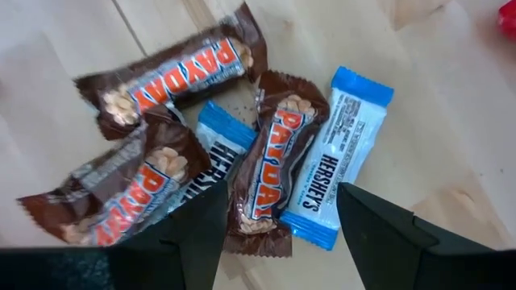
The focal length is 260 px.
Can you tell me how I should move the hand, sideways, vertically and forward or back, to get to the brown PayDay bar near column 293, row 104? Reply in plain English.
The three-part move needed to put the fingertips on the brown PayDay bar near column 293, row 104 is 0.006 metres to the right, 0.031 metres up and 0.033 metres forward.

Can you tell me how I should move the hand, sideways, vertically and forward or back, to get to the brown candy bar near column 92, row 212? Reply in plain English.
The three-part move needed to put the fingertips on the brown candy bar near column 92, row 212 is 0.093 metres to the left, 0.019 metres down and 0.013 metres forward.

